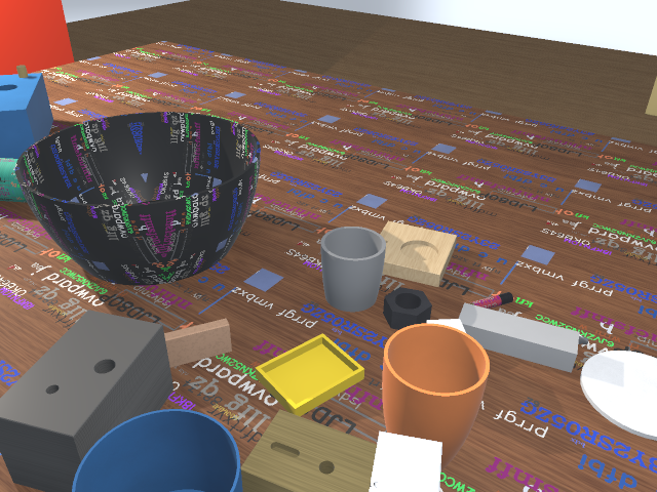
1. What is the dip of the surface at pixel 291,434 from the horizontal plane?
approx. 0 degrees
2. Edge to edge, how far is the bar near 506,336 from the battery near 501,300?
approx. 0.013 metres
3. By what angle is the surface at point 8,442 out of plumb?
approx. 0 degrees
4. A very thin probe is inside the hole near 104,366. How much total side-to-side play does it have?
approx. 0.014 metres
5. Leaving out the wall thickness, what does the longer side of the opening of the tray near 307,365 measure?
approx. 0.063 metres
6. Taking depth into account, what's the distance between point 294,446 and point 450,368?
approx. 0.121 metres
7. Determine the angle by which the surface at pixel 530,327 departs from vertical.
approx. 90 degrees
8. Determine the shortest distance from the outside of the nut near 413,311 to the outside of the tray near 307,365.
approx. 0.062 metres
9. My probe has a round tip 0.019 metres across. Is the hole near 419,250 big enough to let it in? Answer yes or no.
yes
